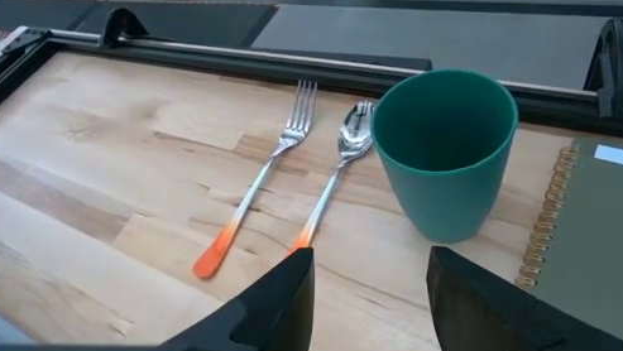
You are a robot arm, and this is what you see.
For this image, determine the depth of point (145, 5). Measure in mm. It's 2626mm away.
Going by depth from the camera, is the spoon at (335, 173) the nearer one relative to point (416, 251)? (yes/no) no
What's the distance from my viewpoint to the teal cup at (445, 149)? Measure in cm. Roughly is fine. 28cm, roughly.
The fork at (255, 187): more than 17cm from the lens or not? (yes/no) yes
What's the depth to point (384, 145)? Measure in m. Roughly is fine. Depth: 0.24m.
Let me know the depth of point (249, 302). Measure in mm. Close to 73mm.
